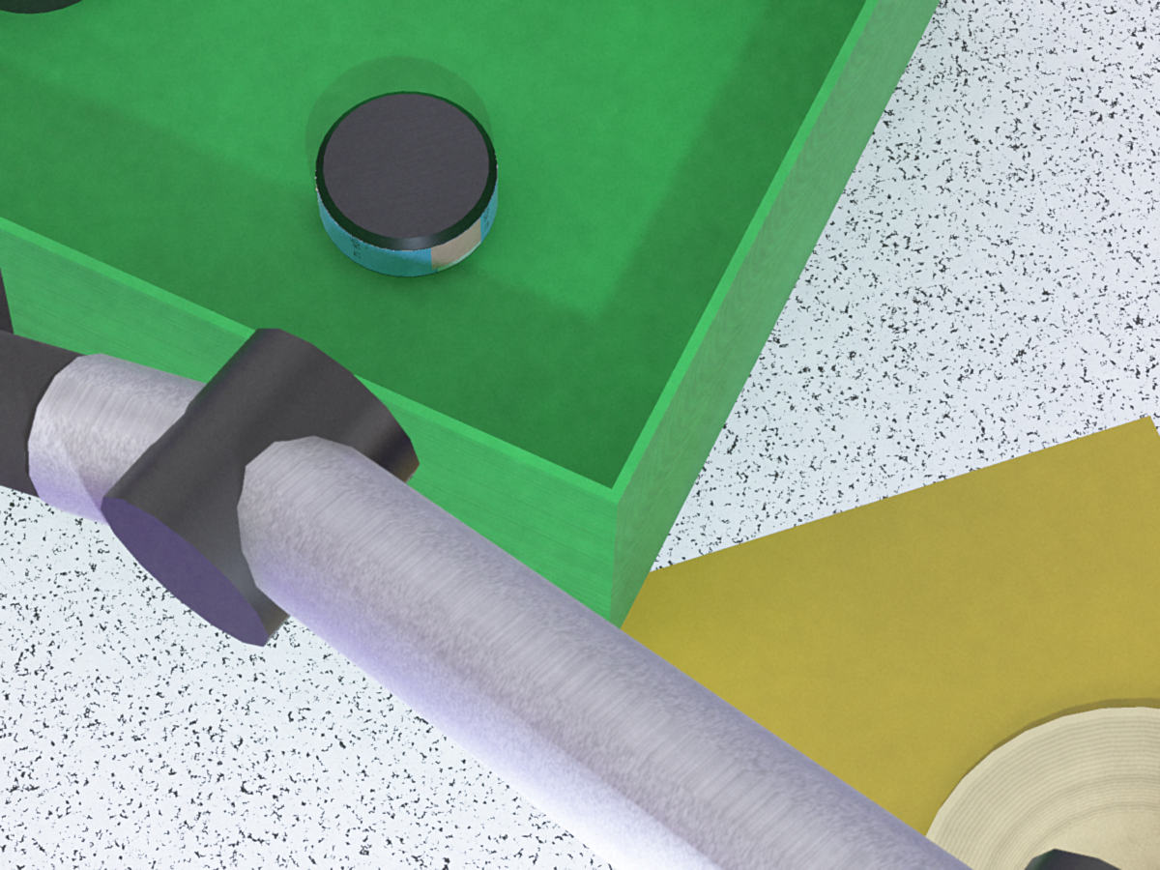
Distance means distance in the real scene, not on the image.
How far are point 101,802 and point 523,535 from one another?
0.224 m

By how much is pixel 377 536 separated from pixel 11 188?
0.659m

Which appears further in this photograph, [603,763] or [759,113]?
[759,113]

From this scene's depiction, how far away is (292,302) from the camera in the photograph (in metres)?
1.461

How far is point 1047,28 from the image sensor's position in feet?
5.031

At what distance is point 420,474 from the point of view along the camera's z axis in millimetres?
1308

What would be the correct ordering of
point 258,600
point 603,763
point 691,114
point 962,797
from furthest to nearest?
point 691,114 → point 962,797 → point 258,600 → point 603,763

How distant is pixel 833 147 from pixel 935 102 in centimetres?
13.4

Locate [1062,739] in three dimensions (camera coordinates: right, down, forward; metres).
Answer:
(0.211, 0.133, 1.364)

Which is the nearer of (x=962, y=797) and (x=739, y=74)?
(x=962, y=797)

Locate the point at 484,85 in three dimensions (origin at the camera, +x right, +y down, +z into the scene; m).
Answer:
(-0.046, -0.169, 1.511)

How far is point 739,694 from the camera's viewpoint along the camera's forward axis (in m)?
1.386

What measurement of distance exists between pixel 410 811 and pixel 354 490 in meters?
0.486

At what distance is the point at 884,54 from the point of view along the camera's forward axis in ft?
4.683

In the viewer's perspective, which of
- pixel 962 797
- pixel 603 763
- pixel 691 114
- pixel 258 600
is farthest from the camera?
pixel 691 114

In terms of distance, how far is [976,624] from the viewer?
1.402 metres

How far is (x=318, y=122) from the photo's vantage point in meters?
1.501

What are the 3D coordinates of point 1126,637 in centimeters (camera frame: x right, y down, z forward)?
(24.5, 9.1, 140.0)

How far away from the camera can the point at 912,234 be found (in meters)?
1.484

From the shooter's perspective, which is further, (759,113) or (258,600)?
(759,113)

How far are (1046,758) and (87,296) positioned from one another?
0.458 meters

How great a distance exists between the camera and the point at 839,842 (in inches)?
28.79

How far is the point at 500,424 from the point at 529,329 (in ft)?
0.167
